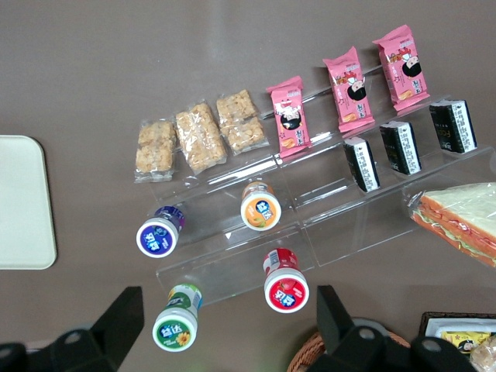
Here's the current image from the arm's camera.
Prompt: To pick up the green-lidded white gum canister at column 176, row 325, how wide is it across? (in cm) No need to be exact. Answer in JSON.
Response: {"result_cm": 5}

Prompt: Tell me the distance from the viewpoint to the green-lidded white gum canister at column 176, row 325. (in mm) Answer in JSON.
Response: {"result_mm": 375}

